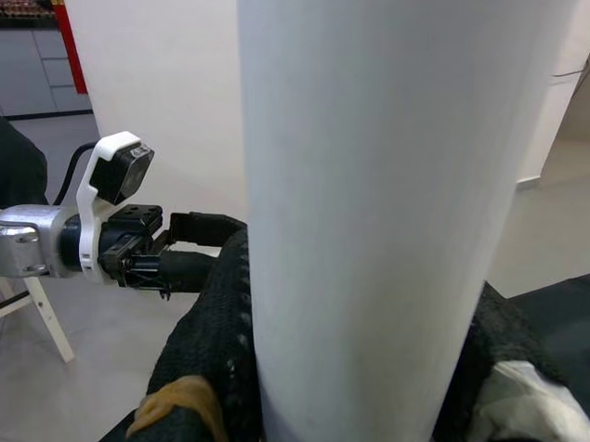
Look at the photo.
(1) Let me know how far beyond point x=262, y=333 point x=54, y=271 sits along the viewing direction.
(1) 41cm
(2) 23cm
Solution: (2)
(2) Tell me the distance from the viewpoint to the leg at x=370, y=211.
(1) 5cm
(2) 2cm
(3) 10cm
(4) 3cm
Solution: (1)
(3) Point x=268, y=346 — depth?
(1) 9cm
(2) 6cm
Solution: (2)
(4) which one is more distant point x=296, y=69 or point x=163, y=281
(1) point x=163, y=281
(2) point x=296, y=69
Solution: (1)
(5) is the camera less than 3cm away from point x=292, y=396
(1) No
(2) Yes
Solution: (1)
